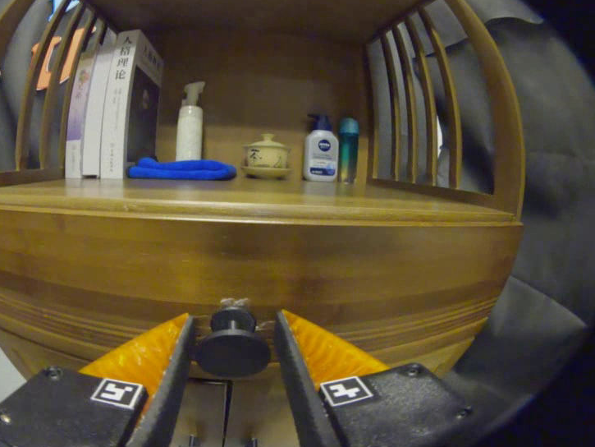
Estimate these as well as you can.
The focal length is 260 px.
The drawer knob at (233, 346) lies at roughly 11.3 centimeters from the camera.
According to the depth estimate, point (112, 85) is 24.5 centimeters from the camera.
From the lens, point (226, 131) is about 44.2 centimeters away.
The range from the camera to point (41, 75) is 16.3 centimeters.
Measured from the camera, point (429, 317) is 19.0 centimeters away.
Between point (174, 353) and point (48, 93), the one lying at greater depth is point (48, 93).
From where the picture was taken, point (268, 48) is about 41.9 centimeters away.
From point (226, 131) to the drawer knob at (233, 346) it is 43.0 centimeters.
